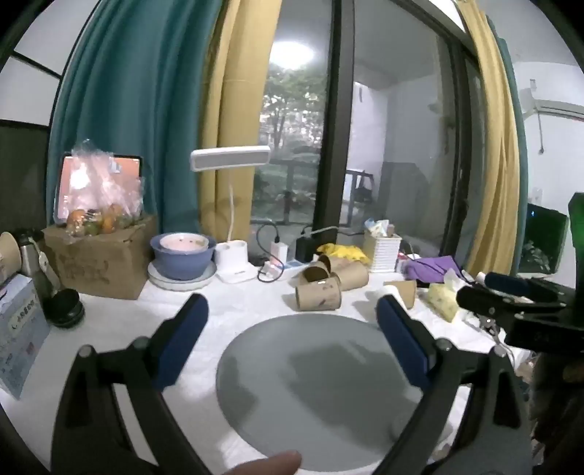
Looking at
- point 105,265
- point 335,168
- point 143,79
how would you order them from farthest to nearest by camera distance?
point 335,168, point 143,79, point 105,265

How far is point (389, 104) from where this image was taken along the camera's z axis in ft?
2.437

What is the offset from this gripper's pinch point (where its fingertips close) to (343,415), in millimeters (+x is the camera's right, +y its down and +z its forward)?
(65, 185, 74)

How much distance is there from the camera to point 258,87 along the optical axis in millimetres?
452

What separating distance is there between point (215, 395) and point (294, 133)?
722 mm

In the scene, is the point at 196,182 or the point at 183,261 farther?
the point at 196,182

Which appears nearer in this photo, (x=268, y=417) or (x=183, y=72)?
(x=268, y=417)

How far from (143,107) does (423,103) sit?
45.24 inches

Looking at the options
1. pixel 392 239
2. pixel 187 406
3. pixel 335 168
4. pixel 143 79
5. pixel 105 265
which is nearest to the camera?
pixel 187 406

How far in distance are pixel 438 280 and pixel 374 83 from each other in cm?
75.6

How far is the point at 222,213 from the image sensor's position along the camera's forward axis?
1.808 feet

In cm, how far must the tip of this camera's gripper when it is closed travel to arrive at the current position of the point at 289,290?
40.9

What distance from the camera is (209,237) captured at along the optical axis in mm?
552

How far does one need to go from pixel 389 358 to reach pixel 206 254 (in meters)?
0.421

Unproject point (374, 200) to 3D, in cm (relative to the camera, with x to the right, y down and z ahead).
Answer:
(33.9, -14.5, 85.0)

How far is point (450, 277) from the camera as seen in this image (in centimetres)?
44.7

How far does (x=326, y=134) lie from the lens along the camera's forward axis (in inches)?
27.44

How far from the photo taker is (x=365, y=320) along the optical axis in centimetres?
42.1

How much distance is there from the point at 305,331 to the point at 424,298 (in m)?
0.351

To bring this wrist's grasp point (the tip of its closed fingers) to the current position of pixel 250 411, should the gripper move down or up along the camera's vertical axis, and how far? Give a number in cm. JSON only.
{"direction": "down", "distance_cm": 17.2}

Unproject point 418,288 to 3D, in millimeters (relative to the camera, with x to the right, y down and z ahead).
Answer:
(365, 150, 552)

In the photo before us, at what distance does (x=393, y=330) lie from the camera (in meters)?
0.092

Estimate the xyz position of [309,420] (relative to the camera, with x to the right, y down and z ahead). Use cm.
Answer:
(2.3, 21.7, 19.7)

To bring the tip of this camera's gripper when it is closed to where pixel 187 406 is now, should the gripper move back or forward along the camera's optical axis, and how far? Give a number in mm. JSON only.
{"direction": "forward", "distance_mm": 59}

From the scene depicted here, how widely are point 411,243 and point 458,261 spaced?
0.443 meters

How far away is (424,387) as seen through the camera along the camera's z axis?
5.9cm

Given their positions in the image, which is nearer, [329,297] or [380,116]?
[329,297]
